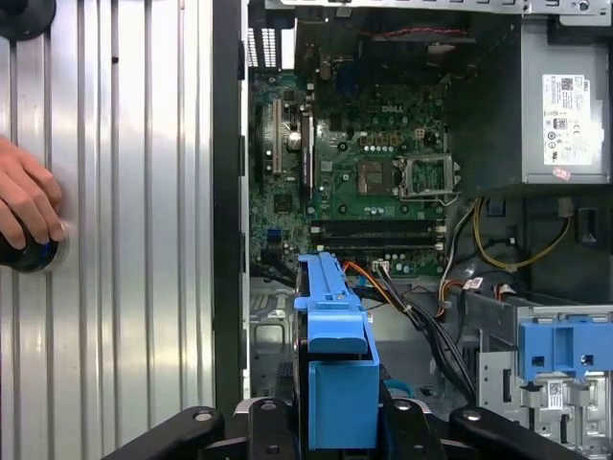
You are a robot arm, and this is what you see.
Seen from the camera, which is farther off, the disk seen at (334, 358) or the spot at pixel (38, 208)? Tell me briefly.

The spot at pixel (38, 208) is further away.

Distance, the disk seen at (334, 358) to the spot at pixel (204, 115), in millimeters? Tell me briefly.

421 millimetres or so.

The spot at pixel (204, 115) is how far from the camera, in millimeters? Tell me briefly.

Maybe 467 millimetres.

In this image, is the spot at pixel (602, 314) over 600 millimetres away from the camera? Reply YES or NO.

NO

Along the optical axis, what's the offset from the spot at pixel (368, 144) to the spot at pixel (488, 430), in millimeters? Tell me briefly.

Something like -355 millimetres.

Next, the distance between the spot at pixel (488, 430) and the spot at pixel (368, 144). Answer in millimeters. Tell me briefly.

It's about 391 millimetres.

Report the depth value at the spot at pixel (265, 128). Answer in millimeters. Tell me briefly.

Approximately 448 millimetres.

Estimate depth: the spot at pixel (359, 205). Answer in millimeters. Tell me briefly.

I'd say 458 millimetres.

